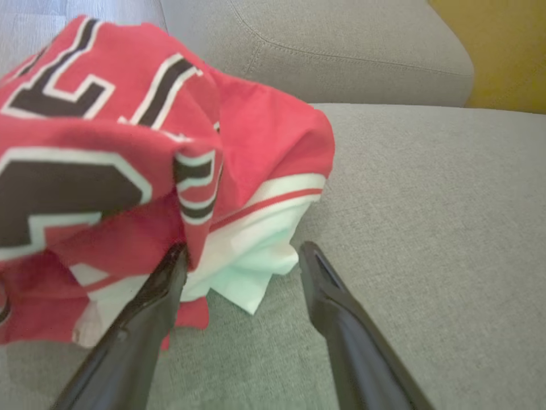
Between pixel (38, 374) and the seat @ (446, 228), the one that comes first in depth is pixel (38, 374).
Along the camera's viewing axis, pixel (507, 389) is 21 centimetres out.
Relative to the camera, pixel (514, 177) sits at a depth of 39 centimetres.
